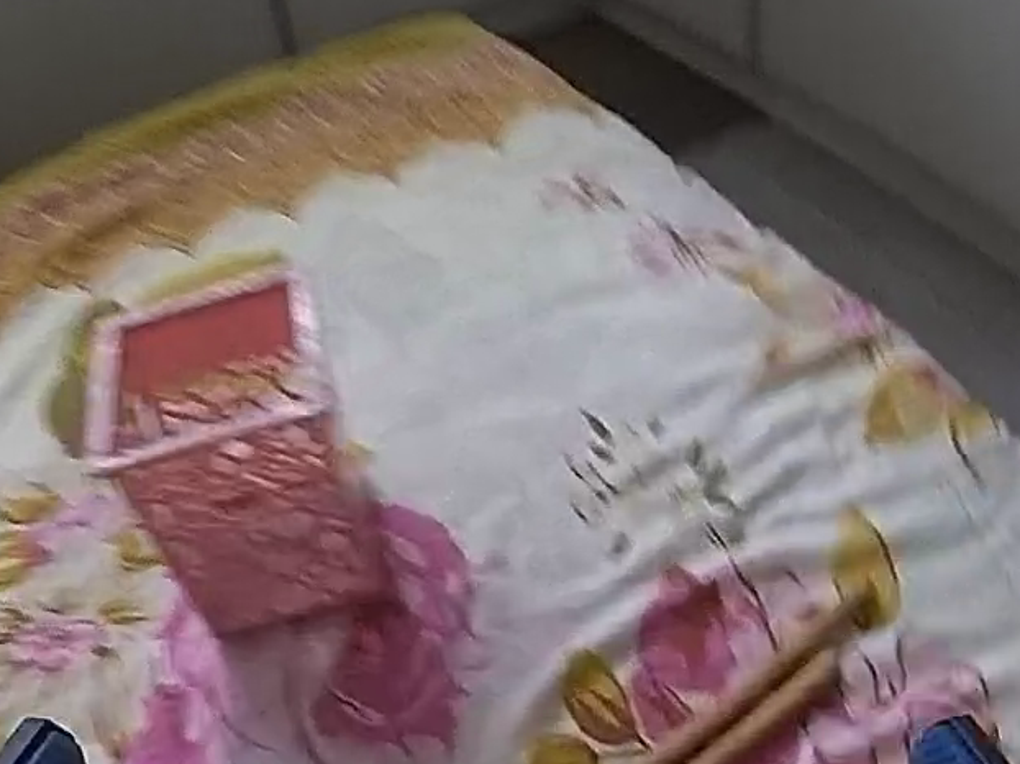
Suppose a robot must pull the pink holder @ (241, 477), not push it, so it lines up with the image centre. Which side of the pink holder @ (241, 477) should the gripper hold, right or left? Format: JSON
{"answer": "right"}
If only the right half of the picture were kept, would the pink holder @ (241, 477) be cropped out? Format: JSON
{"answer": "yes"}
